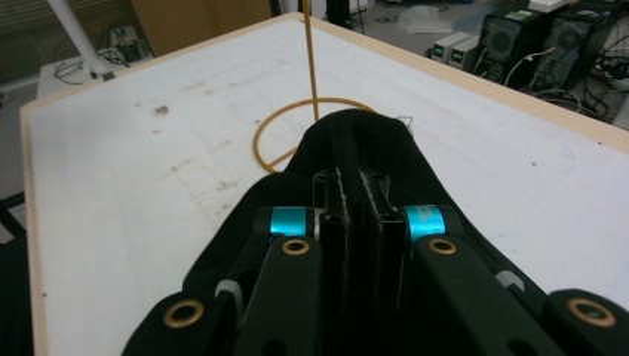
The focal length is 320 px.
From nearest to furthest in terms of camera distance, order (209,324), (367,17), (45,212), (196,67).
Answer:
(209,324), (45,212), (196,67), (367,17)

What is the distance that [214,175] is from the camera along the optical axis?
0.350 m

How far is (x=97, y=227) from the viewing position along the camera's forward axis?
1.029 ft

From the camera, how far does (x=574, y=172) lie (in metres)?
0.301

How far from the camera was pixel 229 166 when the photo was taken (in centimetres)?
35.9

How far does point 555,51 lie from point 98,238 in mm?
1769

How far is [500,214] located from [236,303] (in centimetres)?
27.8

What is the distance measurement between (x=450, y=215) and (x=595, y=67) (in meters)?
2.042

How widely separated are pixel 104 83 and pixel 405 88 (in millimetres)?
508

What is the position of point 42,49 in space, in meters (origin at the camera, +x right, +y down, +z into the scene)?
(-1.845, -0.867, 2.172)

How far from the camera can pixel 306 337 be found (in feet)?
0.152

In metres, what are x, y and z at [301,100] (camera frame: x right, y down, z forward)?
(-0.017, -0.107, 0.446)

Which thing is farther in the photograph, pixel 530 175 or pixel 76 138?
pixel 76 138

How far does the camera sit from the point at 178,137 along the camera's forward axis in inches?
16.21

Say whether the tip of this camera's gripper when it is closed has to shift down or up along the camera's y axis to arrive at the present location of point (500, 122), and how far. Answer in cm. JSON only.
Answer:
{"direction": "up", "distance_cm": 7.0}

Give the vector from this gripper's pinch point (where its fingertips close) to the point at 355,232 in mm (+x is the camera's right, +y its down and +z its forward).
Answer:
(2, 8, -25)

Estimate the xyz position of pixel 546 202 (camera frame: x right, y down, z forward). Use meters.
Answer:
(0.203, 0.022, 0.280)

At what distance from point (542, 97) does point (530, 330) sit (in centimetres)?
180.5

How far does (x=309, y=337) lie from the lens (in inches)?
1.82

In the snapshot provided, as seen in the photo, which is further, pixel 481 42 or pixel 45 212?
pixel 481 42

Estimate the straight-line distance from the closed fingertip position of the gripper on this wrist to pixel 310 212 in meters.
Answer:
0.027

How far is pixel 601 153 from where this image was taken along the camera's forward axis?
1.035 ft

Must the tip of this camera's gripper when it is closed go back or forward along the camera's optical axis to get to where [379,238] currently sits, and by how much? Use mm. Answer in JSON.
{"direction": "back", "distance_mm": 36}

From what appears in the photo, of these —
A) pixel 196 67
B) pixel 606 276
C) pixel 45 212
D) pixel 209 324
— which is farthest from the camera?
pixel 196 67

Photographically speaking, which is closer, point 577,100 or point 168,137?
point 168,137

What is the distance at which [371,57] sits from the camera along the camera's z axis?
1.710 feet

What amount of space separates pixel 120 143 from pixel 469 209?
41.7 cm
